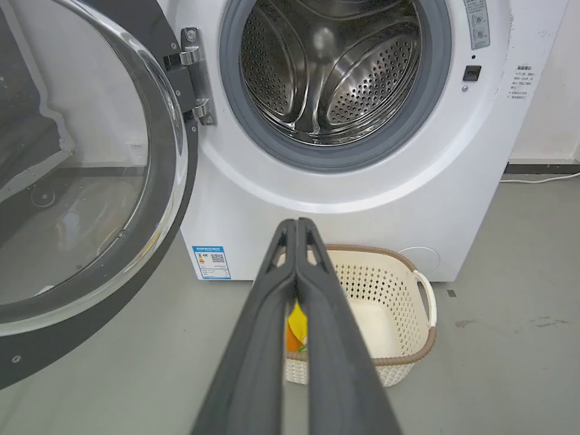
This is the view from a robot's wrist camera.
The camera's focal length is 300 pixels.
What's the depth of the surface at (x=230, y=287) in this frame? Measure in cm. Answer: 73.2 centimetres.
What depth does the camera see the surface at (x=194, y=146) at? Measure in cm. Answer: 45.2 centimetres.
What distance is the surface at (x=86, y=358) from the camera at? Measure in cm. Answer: 61.7 centimetres.
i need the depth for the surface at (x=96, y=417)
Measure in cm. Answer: 52.5 centimetres.
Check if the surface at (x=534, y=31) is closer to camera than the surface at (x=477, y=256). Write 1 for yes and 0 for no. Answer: 1
